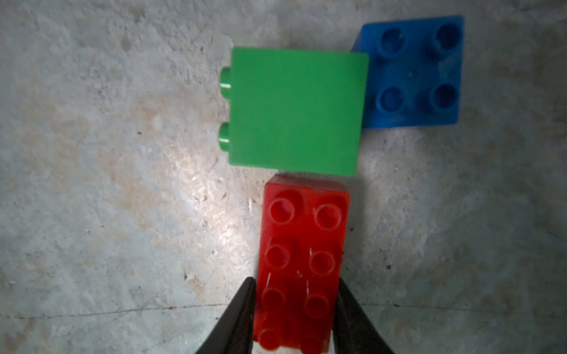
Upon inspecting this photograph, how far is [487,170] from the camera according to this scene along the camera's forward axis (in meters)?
0.086

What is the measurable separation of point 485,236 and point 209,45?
0.477ft

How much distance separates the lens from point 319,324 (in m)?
0.079

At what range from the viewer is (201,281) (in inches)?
3.99

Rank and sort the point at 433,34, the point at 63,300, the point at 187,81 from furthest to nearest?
the point at 63,300 → the point at 187,81 → the point at 433,34

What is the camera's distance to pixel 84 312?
0.358 feet

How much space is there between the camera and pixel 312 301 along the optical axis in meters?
0.077

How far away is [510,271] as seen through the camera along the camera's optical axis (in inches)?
3.58

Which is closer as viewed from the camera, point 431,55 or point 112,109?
point 431,55

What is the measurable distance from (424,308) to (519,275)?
4.4 centimetres

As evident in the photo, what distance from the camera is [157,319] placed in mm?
106

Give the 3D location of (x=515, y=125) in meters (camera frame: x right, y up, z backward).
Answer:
(0.094, 0.019, -0.082)

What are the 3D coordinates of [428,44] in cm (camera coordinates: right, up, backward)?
(4.4, 3.8, -6.2)

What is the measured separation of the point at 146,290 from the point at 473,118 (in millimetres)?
172

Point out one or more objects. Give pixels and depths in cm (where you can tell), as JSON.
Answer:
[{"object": "blue brick", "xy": [411, 77], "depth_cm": 6.5}, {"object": "green brick", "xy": [296, 111]}, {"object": "stone-patterned table", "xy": [107, 183], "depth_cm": 9.8}, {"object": "red brick", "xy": [302, 245], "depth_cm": 7.5}]

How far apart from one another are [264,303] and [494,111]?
0.388ft

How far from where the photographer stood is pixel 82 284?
10.7 cm

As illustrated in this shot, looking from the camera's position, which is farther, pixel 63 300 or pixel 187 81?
pixel 63 300
